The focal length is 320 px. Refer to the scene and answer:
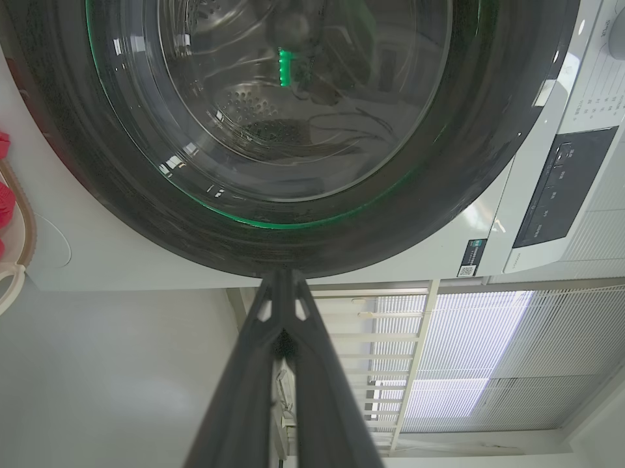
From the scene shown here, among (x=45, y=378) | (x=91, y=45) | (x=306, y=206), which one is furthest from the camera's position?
(x=45, y=378)

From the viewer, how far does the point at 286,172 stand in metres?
0.39

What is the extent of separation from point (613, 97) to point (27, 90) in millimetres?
599

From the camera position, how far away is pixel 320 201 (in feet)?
1.22

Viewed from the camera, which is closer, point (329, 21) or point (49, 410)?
point (329, 21)

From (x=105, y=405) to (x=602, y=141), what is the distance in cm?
99.2

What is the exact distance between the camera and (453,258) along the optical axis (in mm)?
454

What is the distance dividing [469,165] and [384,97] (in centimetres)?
11.1

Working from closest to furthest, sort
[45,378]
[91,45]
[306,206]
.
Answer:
1. [91,45]
2. [306,206]
3. [45,378]

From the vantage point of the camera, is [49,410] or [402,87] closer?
[402,87]

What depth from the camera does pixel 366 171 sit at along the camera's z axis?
1.208 feet

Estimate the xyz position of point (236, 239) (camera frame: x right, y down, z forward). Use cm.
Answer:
(-9.1, 0.7, 37.7)

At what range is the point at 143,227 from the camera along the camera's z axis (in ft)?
1.16

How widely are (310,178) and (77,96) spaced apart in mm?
256

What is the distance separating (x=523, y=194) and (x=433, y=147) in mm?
156

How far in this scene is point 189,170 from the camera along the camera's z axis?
0.36 metres

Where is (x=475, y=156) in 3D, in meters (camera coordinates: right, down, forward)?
(0.161, -0.077, 0.326)

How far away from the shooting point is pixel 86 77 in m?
0.27

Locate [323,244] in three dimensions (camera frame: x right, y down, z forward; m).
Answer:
(0.013, 0.012, 0.383)

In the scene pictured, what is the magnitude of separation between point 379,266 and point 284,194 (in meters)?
0.17

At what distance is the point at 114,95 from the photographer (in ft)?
0.96

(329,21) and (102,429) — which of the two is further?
(102,429)

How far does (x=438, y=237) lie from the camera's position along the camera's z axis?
43.1 cm
